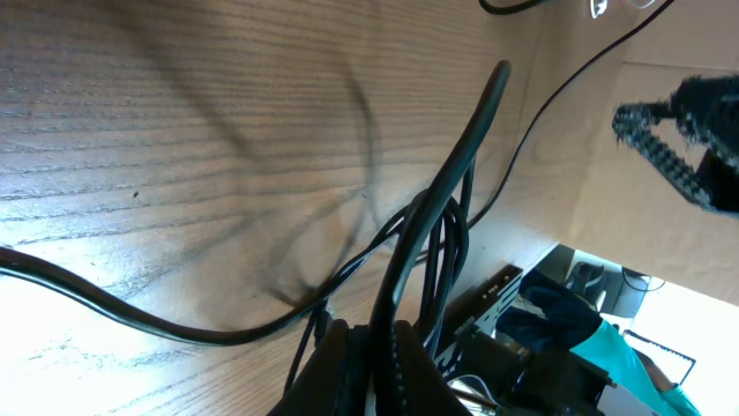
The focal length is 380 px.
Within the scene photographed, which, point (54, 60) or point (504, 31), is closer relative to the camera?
point (54, 60)

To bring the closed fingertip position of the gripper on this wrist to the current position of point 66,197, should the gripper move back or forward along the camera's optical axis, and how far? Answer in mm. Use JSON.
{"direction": "forward", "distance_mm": 36}

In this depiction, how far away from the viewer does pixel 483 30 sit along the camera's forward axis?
309mm

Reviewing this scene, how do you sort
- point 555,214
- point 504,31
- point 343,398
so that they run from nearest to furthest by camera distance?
point 343,398
point 504,31
point 555,214

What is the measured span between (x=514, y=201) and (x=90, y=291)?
482mm

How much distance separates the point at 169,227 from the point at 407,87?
17.2cm

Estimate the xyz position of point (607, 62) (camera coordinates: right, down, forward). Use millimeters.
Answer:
(417, -258, 658)

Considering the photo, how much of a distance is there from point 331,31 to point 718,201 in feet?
0.799

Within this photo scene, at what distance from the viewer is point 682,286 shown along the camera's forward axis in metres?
0.760

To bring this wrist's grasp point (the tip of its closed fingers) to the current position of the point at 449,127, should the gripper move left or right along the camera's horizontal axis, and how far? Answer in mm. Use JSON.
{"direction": "right", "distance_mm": 67}

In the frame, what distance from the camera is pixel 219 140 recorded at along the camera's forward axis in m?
0.168

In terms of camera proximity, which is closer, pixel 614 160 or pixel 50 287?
pixel 50 287

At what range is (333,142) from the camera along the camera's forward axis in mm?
222

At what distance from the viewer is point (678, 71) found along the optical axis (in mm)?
687

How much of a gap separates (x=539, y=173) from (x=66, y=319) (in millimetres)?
570

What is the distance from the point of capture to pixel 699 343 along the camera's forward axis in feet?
8.655

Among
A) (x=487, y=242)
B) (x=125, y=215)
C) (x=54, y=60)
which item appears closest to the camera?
(x=54, y=60)

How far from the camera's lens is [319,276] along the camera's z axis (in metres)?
0.252

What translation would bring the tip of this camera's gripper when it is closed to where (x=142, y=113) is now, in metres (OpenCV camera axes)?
(-0.086, -0.070, 0.046)

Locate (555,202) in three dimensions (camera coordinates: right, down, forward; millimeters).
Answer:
(346, -11, 703)

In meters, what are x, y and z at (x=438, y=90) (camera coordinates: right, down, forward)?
(0.051, -0.090, 0.288)

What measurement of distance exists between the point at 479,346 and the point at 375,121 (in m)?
0.311

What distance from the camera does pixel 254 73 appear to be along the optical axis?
0.558 feet

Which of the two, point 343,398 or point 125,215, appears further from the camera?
point 125,215

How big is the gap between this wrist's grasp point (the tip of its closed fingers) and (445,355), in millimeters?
367

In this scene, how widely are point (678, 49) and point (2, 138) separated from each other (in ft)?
3.015

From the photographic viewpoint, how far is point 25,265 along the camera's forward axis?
0.129 m
